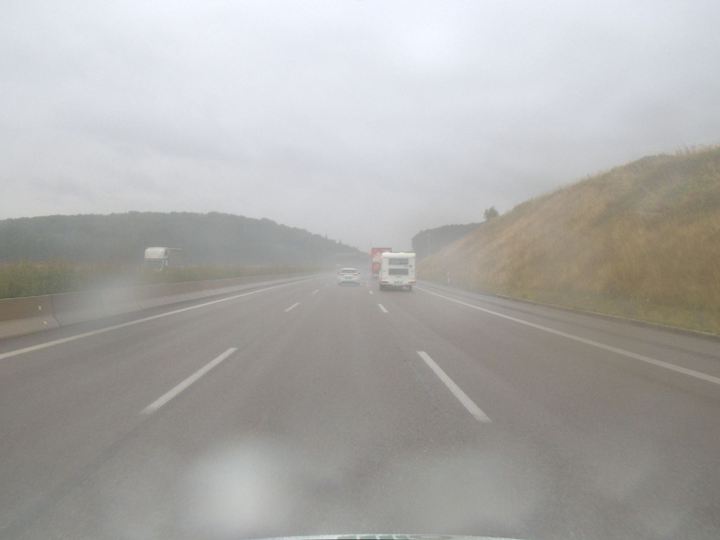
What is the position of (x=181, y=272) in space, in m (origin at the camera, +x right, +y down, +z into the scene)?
(-8.35, 0.11, 33.93)

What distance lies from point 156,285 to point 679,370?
2121cm

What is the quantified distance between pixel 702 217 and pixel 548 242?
2324cm

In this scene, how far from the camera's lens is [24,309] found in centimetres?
1594

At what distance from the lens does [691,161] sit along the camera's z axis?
1920 inches

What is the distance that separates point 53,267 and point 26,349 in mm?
6606

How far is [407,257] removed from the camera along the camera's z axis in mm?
47408

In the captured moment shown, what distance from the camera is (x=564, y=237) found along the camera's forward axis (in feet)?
179

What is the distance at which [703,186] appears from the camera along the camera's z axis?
130 feet

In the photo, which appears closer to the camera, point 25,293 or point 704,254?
point 25,293

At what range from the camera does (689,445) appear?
6.41 metres

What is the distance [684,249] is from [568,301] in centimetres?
514

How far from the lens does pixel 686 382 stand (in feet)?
32.4

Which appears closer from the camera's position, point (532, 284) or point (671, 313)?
point (671, 313)

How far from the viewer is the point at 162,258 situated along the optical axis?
7129cm

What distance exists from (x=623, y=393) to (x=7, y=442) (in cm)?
686

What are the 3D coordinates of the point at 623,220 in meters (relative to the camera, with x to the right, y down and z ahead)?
(16.42, -2.93, 45.24)

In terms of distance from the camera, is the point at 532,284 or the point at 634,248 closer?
the point at 634,248

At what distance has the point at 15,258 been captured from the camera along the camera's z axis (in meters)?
17.9

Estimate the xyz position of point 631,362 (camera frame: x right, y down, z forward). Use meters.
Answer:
(4.51, 1.45, 12.08)

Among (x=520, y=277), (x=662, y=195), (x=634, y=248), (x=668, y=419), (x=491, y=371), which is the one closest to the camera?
(x=668, y=419)

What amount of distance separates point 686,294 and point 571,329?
9.26 meters

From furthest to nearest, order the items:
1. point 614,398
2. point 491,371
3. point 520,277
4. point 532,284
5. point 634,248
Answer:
point 520,277 → point 532,284 → point 634,248 → point 491,371 → point 614,398
